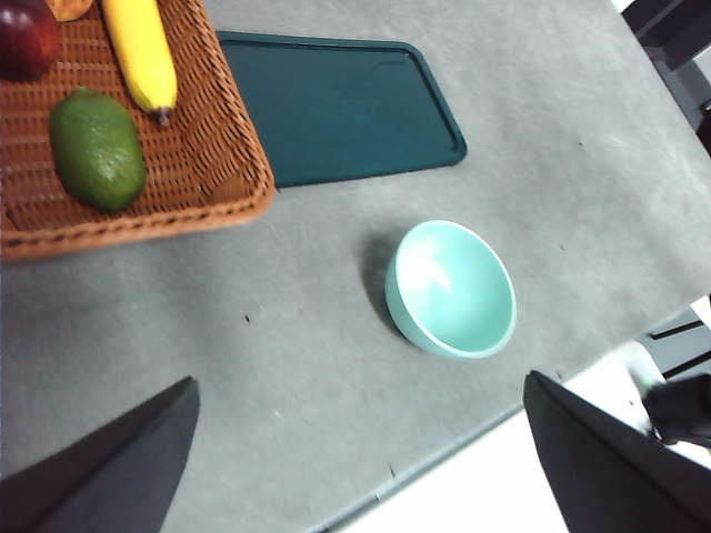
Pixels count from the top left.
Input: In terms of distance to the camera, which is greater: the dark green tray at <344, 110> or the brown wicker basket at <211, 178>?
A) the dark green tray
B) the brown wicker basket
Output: A)
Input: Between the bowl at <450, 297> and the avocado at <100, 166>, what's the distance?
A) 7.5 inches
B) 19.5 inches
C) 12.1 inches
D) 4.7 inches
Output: C)
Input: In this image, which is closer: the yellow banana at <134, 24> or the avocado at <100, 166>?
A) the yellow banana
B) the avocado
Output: B)
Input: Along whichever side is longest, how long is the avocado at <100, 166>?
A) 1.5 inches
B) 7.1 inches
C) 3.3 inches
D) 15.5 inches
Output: C)
